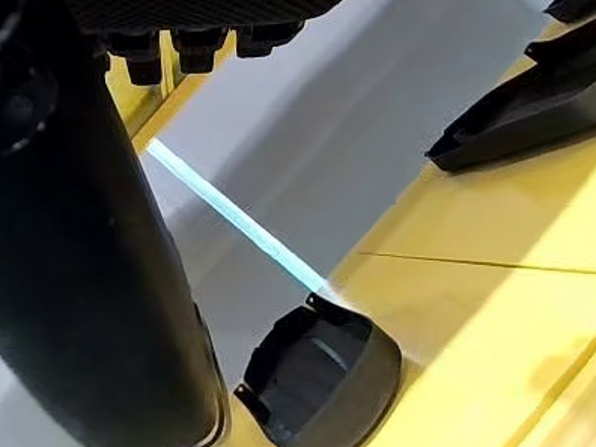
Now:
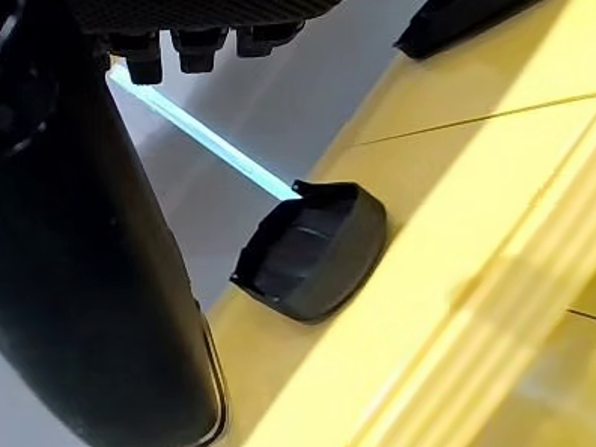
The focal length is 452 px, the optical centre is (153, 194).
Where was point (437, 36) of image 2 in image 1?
[470, 158]
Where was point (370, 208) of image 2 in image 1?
[385, 346]
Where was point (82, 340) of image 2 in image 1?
on the gripper
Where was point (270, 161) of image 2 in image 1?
[298, 245]
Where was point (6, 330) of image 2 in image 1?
on the gripper
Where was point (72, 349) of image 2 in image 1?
on the gripper
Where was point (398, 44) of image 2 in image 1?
[429, 154]
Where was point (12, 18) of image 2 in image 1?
on the gripper
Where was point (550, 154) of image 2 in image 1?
[576, 338]
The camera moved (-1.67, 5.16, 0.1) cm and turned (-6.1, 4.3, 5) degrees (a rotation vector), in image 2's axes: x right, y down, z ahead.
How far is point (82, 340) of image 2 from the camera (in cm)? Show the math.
Same point in image 1: it moves with the camera, so can't triangulate
Estimated depth ≈ 6.2 cm
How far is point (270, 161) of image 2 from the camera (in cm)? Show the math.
Same point in image 1: (298, 245)
Lens distortion: small
Without the rotation = (298, 245) rotated by (6.1, -4.3, -5) degrees = (263, 185)
Parallax in y = 185 − 161 = 24 px
Pixels from centre = 185 − 194 = -9 px
Depth = (focal length × move down − pixels from centre × move ahead) ÷ parallax = (452 × 5.16 − (-9) × 0.1) ÷ 24 = (2332.32 − (-0.9)) ÷ 24 = 2333.22 ÷ 24 = 97.2 cm
